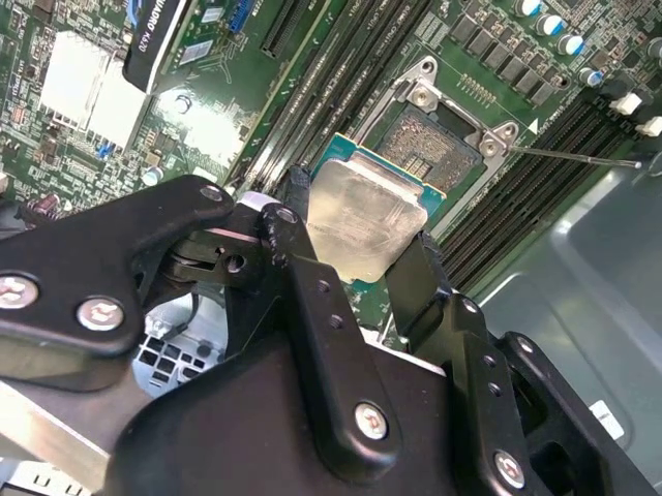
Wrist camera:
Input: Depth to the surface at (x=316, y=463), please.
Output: Approximately 0.059 metres.
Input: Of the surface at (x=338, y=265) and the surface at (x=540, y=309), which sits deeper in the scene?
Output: Farther: the surface at (x=540, y=309)
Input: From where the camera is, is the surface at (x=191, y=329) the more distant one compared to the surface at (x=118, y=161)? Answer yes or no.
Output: Yes.
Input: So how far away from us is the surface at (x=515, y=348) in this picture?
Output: The camera is 0.109 metres from the surface at (x=515, y=348).
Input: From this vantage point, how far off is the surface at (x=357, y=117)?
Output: It's 0.210 metres away.
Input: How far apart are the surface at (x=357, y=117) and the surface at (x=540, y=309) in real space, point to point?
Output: Somewhere around 0.143 metres.
